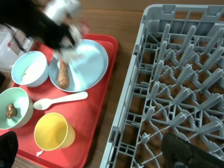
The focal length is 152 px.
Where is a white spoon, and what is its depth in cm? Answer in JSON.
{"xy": [61, 99], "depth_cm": 42.2}
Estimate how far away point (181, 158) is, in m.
0.08
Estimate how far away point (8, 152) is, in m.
0.08
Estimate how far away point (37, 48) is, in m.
0.55
